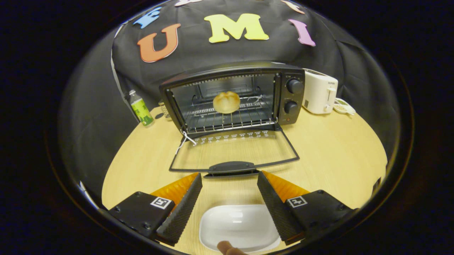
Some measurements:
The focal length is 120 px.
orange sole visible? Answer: nope
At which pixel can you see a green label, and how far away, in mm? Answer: (141,108), 369mm
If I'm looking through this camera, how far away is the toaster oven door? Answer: 270mm
